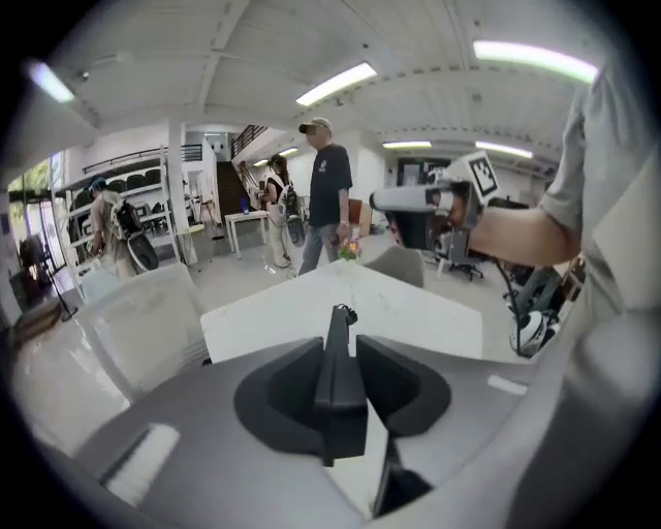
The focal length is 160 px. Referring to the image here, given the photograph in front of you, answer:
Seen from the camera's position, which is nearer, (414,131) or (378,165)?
(414,131)

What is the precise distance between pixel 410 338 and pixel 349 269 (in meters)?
0.435

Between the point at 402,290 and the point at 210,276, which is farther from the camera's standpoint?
the point at 210,276

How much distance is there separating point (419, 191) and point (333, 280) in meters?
0.533

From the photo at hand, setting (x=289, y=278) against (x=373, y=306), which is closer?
(x=373, y=306)

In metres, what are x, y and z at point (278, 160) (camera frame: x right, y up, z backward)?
(-0.745, 1.369, -1.802)

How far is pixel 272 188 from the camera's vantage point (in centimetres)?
192.5

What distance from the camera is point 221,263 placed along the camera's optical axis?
2.468m

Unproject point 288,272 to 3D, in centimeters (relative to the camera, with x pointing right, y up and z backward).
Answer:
(-69.4, -15.3, -233.0)

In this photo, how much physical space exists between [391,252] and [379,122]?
12.059 feet

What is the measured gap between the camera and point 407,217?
0.704 feet

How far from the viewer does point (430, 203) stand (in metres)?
0.171

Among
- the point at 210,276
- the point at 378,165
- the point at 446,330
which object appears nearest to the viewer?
the point at 446,330

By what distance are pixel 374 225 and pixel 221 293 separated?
4.047 metres

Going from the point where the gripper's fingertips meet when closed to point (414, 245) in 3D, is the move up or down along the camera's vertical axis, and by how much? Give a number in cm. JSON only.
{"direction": "up", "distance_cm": 8.1}

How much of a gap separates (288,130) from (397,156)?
3861 millimetres

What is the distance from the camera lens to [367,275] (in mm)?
711

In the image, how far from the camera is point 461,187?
161 millimetres

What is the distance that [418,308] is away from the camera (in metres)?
0.505

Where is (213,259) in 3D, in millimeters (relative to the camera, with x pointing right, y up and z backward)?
(-2360, 48, -2594)

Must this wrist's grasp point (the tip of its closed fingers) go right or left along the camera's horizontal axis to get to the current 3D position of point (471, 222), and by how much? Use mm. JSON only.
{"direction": "right", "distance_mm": 180}

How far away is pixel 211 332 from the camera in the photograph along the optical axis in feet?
1.162

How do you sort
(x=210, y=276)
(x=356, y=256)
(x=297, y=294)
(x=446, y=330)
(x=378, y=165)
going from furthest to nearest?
1. (x=378, y=165)
2. (x=210, y=276)
3. (x=356, y=256)
4. (x=297, y=294)
5. (x=446, y=330)

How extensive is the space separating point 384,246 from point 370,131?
3.116 m

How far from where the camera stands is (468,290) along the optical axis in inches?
78.38

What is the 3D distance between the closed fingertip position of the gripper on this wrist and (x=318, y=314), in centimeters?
38.4

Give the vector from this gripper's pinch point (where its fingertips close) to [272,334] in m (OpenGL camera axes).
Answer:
(-0.177, -0.144, -0.277)
